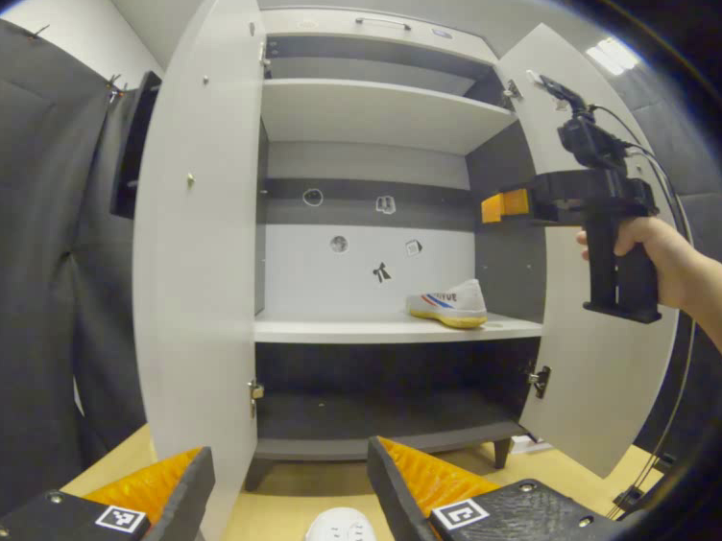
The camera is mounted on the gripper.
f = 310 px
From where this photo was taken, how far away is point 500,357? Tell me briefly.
589 mm, roughly.
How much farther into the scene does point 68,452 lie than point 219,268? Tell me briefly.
Point 68,452 is farther by 178 mm.
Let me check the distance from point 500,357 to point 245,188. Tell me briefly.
Estimated: 599 mm.
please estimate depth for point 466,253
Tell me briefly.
739 mm, roughly.
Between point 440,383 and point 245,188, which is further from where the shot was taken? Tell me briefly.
Looks like point 440,383.
